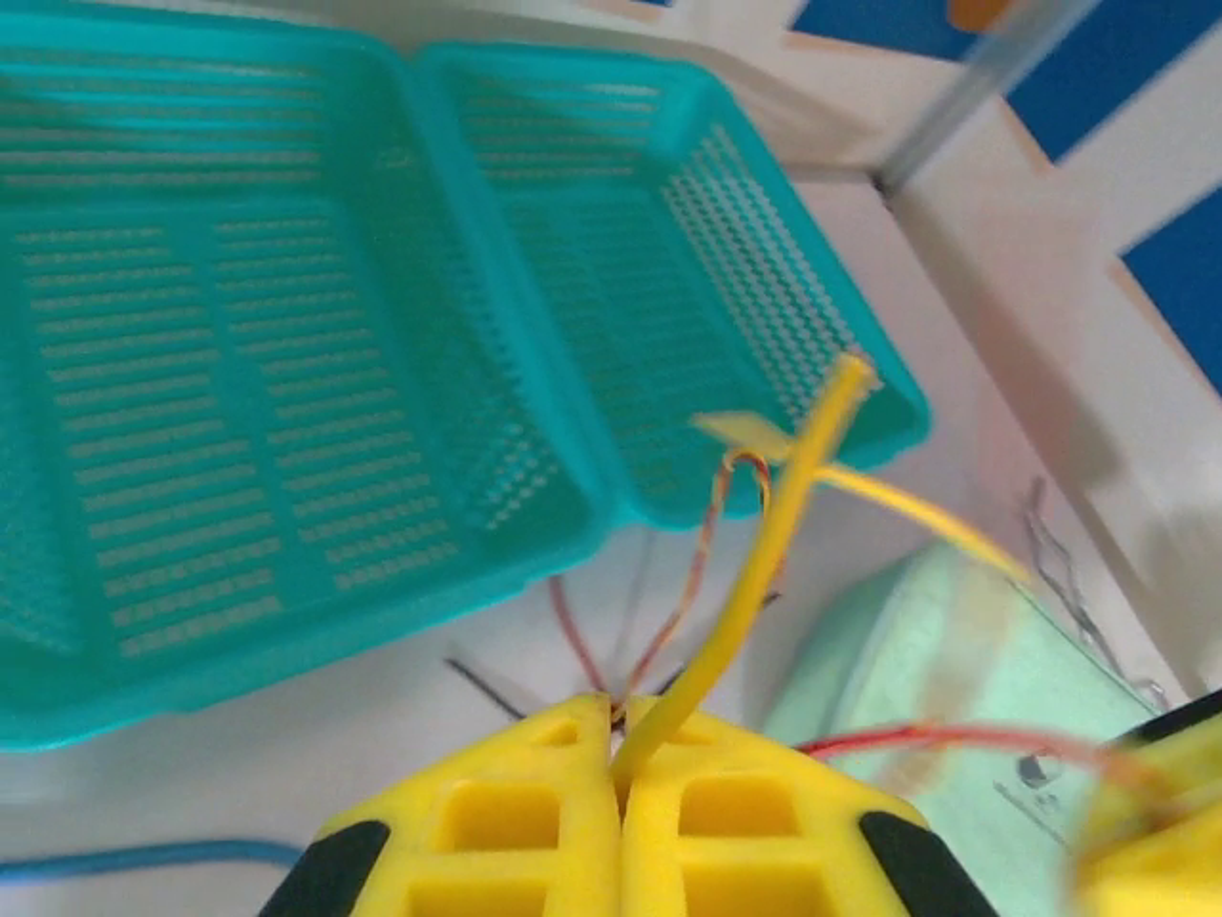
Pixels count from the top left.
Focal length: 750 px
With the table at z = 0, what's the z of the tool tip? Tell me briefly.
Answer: I'd estimate 319 millimetres.
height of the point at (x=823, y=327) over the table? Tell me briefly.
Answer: Its height is 77 millimetres.
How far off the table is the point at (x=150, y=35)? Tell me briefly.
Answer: Its height is 104 millimetres.
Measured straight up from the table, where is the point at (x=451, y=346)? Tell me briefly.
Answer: Its height is 52 millimetres.
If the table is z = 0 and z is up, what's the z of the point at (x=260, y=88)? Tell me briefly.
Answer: It's 79 millimetres up.
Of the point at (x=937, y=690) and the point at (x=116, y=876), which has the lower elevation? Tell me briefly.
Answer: It's the point at (x=116, y=876).
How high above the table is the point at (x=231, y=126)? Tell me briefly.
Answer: It's 55 millimetres up.
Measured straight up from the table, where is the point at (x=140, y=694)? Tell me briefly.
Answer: Its height is 103 millimetres.
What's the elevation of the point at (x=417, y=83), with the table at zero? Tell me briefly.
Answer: It's 108 millimetres up.
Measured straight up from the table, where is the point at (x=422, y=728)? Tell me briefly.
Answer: Its height is 0 millimetres.
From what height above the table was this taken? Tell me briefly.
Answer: It's 408 millimetres up.
